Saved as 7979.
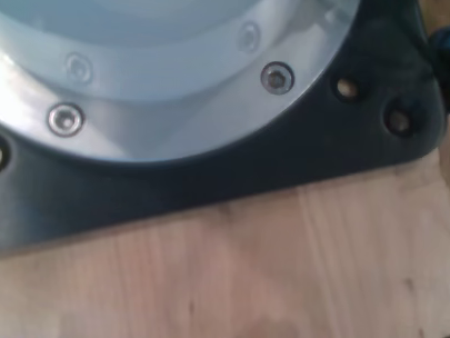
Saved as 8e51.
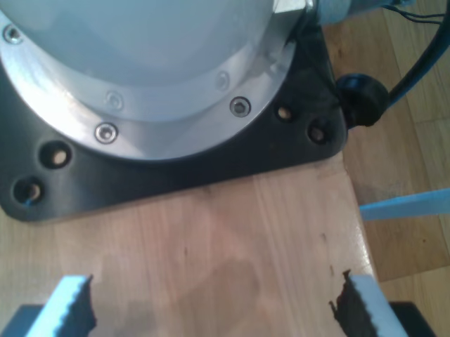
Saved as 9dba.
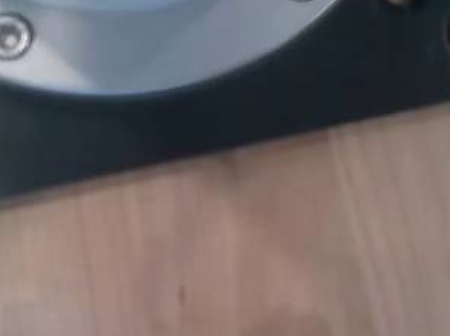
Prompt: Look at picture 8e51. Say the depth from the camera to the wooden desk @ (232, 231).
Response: By my estimate, the wooden desk @ (232, 231) is 183 millimetres from the camera.

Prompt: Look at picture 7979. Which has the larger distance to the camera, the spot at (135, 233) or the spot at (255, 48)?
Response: Of the spot at (135, 233) and the spot at (255, 48), the one sitting further away is the spot at (135, 233).

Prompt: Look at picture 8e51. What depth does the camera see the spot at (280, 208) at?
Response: The spot at (280, 208) lies at roughly 187 millimetres from the camera.

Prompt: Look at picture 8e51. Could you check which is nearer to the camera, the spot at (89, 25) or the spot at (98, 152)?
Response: Comparing the spot at (89, 25) with the spot at (98, 152), the nearer to the camera is the spot at (89, 25).

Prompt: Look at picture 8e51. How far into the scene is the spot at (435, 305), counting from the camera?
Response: The depth at the spot at (435, 305) is 966 millimetres.

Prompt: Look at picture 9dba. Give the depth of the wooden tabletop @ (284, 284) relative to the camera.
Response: The wooden tabletop @ (284, 284) is at a depth of 184 millimetres.

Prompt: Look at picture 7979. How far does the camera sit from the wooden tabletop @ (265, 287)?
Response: The wooden tabletop @ (265, 287) sits 182 millimetres from the camera.

